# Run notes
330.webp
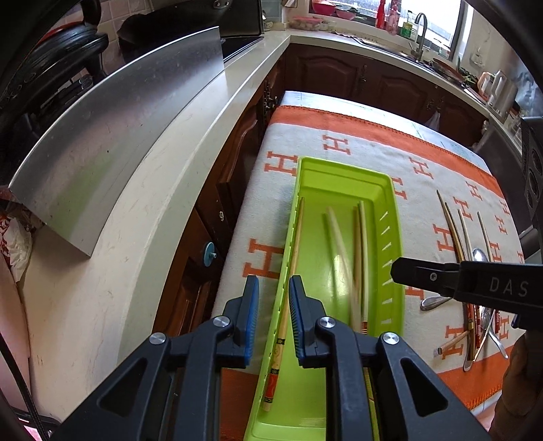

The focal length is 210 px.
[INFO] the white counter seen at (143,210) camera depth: 5.3 inches.
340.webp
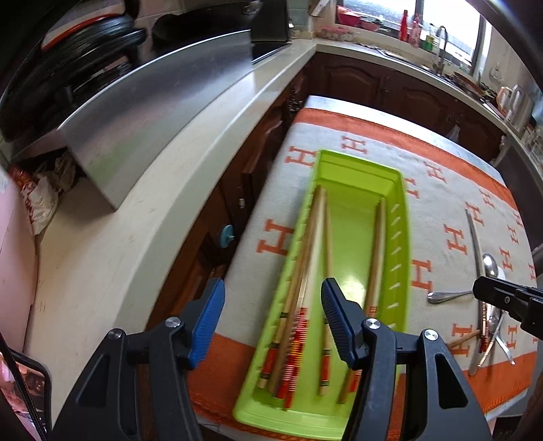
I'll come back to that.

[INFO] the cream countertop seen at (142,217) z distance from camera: 5.3 inches.
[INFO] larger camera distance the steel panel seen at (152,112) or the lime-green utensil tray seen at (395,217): The lime-green utensil tray.
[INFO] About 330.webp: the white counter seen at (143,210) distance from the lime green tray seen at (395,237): 9.1 inches.
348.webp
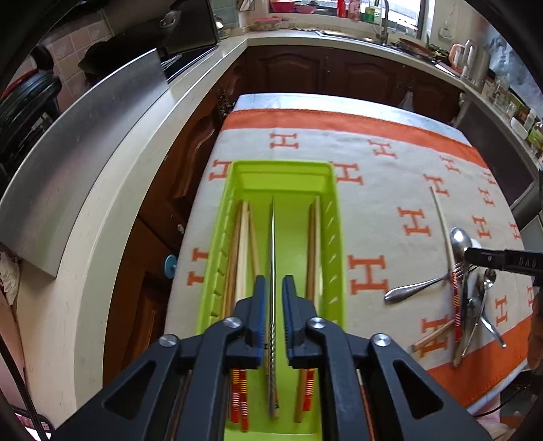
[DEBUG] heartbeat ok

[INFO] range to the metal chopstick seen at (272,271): 8.1 inches.
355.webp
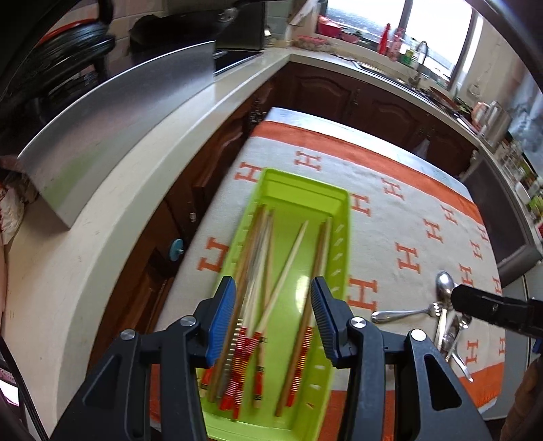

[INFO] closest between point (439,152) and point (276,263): Point (276,263).
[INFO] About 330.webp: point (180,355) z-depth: 2.5 inches.
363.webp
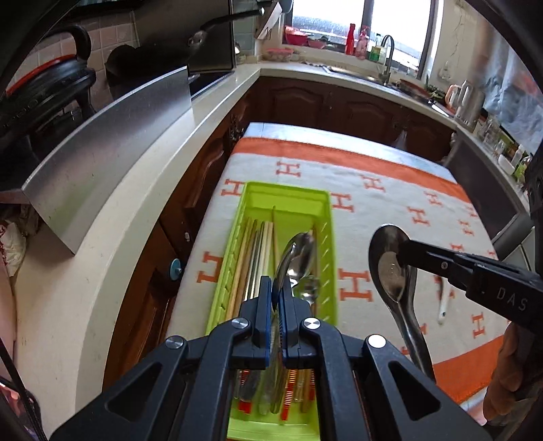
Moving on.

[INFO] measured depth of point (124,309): 7.0 inches.
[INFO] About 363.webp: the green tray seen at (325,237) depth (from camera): 9.9 inches.
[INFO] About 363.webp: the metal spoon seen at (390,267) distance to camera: 5.4 inches.
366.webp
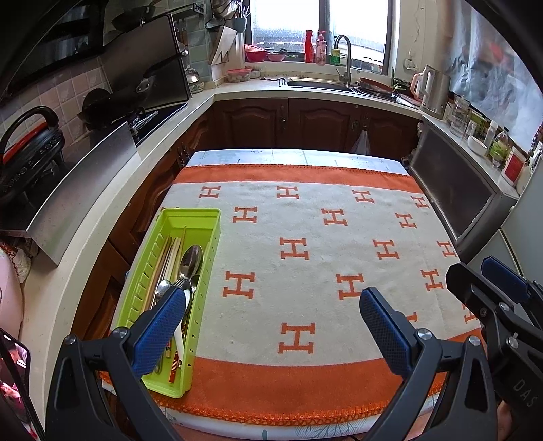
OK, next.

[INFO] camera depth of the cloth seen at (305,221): 15.4 inches.
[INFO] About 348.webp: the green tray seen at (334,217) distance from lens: 7.8 inches.
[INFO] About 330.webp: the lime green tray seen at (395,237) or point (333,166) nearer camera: The lime green tray seen at (395,237).
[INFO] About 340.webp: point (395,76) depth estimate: 22.8 inches.
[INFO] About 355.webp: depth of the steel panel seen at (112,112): 5.3 inches.
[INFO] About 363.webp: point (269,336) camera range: 3.0 inches.
